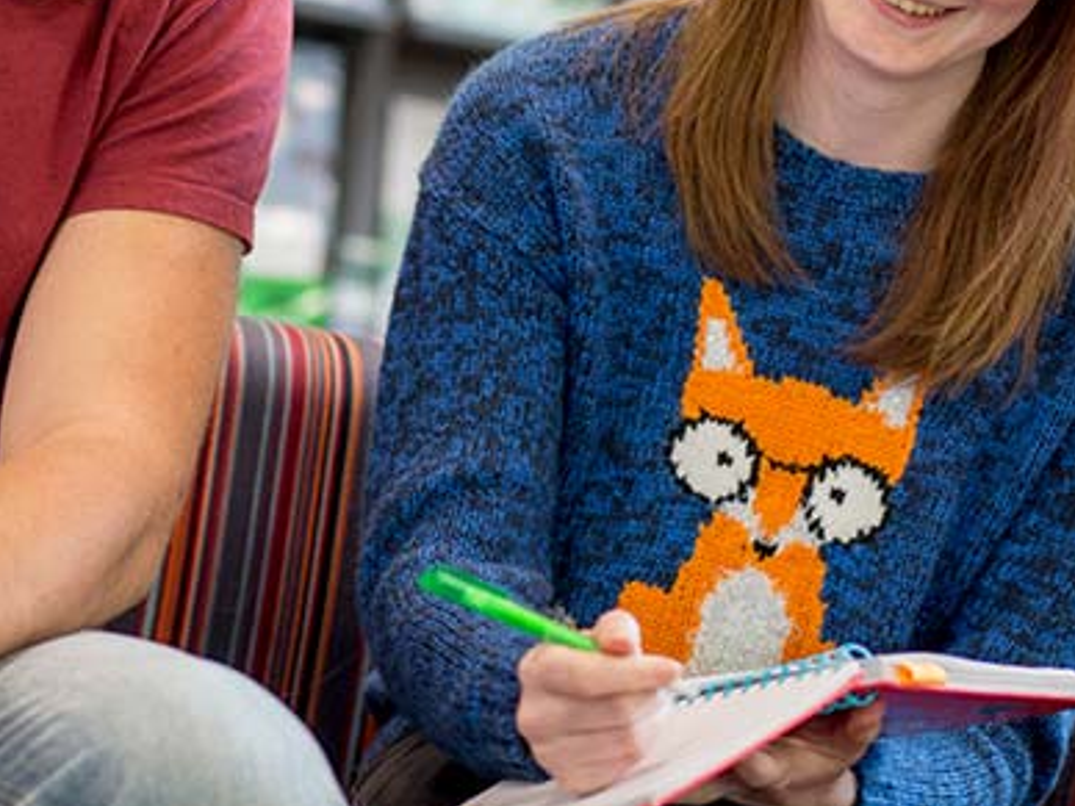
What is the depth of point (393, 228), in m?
3.678
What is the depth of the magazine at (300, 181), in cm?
357.8
